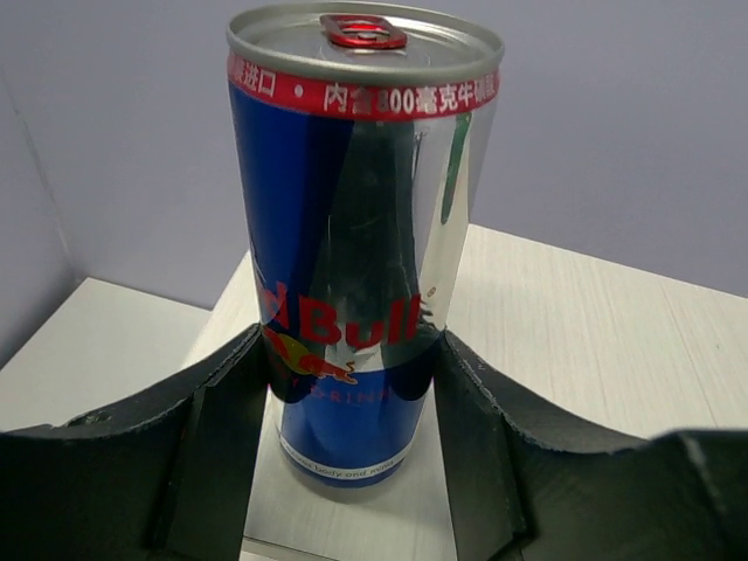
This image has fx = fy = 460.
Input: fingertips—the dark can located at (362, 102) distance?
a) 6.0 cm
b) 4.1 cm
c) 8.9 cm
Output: c) 8.9 cm
